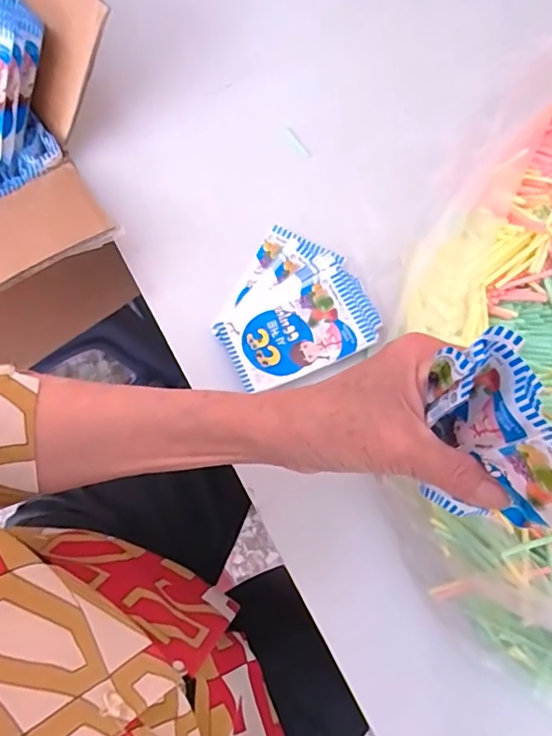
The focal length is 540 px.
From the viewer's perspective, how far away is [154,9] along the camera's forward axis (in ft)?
3.056

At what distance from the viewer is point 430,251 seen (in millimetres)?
402

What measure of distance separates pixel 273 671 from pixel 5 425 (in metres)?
0.336

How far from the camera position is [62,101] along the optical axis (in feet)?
1.517

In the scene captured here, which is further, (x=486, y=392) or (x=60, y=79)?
(x=60, y=79)

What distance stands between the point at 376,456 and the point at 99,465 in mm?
155

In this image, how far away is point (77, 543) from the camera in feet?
1.428

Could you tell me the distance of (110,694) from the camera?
0.245 m

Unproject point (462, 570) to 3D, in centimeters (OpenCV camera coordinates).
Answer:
(11.8, 12.8, 34.3)

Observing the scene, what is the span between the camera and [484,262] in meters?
0.380

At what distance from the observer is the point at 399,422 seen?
0.252 meters

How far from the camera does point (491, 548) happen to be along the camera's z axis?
33.7cm

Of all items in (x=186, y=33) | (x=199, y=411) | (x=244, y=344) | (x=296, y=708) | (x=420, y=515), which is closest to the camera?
(x=199, y=411)

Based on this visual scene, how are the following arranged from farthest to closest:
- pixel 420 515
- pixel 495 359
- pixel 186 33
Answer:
pixel 186 33 > pixel 420 515 > pixel 495 359

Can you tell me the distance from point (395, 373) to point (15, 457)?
0.205m

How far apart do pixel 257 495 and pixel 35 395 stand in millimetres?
173

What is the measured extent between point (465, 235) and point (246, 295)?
0.562 ft

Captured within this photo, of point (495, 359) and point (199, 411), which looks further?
point (199, 411)

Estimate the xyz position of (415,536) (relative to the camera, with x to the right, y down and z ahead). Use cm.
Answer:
(9.3, 11.1, 35.9)

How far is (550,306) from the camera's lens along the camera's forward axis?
1.200ft

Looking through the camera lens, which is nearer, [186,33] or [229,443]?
[229,443]

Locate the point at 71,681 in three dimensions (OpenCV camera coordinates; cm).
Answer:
(-8.8, 13.5, 23.3)

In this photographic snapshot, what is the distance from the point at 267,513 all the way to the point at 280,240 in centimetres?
21.9
